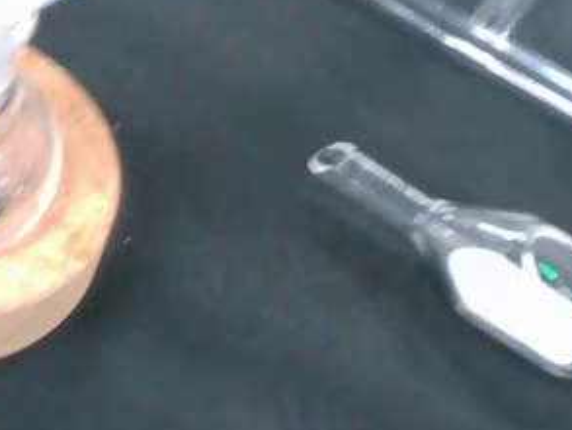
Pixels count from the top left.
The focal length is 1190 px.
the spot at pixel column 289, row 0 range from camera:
38cm.
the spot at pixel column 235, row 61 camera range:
37cm.
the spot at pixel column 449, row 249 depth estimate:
35cm.
